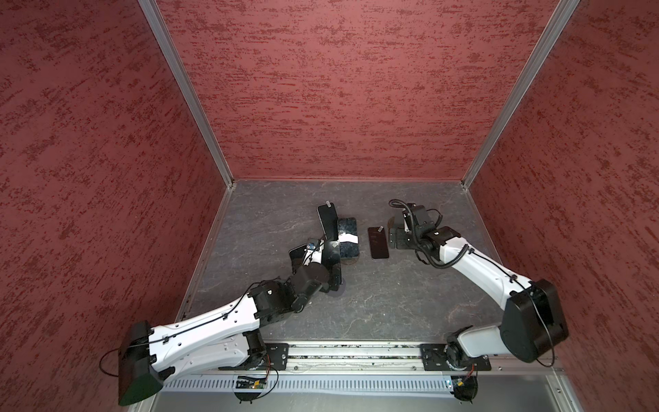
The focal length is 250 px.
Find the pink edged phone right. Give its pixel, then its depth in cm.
(378, 238), 102.2 cm
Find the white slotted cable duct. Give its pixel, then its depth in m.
(441, 382), 0.721 m
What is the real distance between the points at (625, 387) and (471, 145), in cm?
87.2
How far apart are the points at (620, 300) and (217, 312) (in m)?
0.92
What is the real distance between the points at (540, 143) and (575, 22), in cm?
33.9
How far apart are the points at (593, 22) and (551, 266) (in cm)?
68.8
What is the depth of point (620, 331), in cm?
59.3
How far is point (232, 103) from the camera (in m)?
0.96
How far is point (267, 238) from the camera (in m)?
1.03
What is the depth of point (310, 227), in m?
1.06
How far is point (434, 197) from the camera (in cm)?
117.6
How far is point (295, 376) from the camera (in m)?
0.73
